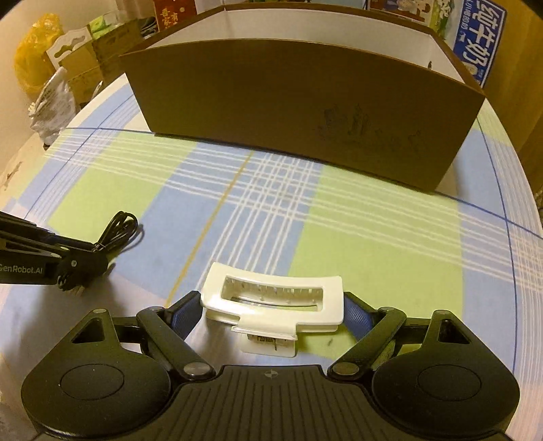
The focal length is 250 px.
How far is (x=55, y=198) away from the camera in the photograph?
0.247 metres

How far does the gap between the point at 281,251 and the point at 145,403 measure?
159mm

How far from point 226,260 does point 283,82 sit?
148mm

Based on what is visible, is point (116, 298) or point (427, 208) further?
point (427, 208)

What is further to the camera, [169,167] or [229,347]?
[169,167]

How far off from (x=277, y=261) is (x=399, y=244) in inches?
4.03

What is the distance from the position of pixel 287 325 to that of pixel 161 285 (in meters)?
0.112

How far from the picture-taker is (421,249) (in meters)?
0.187

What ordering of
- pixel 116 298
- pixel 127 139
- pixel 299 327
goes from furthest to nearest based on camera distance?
pixel 127 139 > pixel 116 298 > pixel 299 327

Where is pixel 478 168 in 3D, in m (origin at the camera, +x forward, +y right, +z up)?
(0.230, 0.257, 0.082)

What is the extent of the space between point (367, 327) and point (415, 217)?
145mm

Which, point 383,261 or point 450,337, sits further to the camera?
point 383,261

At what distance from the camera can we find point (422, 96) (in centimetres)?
13.9

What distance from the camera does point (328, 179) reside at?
0.230m

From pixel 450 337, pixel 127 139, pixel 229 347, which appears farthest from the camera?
pixel 127 139

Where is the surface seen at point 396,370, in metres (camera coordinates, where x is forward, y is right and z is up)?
(0.053, 0.032, -0.035)

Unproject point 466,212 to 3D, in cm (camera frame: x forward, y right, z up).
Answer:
(20.1, 19.9, 2.2)

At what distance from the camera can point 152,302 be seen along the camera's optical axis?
0.176 m

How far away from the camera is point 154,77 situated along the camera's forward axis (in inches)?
7.98

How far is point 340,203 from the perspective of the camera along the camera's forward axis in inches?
8.49

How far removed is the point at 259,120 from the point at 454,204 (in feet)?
0.694

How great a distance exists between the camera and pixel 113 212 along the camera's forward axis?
0.742 ft

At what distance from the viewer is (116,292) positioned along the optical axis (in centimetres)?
18.1
